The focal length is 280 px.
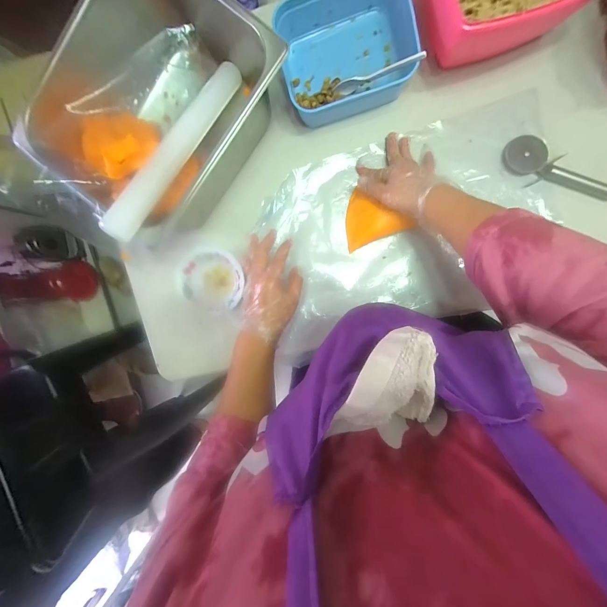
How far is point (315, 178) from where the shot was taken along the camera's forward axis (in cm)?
49.9

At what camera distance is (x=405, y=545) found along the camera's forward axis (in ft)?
0.442

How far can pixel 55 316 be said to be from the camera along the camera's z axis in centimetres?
117.2

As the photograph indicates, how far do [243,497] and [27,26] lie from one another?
6.054ft

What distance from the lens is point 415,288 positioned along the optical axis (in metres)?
0.498

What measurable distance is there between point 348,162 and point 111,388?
4.578ft

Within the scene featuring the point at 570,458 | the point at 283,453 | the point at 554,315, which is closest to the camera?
the point at 570,458

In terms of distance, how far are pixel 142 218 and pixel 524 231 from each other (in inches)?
18.52

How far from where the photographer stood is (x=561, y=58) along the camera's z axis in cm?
43.5

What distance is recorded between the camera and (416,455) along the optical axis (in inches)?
6.82

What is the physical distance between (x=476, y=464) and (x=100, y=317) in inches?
61.47

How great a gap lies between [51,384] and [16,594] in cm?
32.2

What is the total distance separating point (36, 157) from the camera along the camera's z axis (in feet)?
1.319

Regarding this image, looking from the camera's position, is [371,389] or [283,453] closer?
[371,389]

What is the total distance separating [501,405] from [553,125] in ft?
1.723

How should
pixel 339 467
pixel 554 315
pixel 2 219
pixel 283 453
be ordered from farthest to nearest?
pixel 2 219, pixel 554 315, pixel 283 453, pixel 339 467

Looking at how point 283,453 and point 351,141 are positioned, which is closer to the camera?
point 283,453

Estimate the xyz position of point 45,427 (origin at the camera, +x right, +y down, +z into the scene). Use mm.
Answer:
(-476, 228, 519)

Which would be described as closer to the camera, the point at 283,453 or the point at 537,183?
the point at 283,453

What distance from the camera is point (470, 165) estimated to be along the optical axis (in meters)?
0.468

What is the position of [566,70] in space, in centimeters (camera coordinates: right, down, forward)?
(40.8, -36.2, 43.6)

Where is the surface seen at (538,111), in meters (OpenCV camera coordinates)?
(0.375, -0.307, 0.449)

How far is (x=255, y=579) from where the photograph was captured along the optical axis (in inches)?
5.91
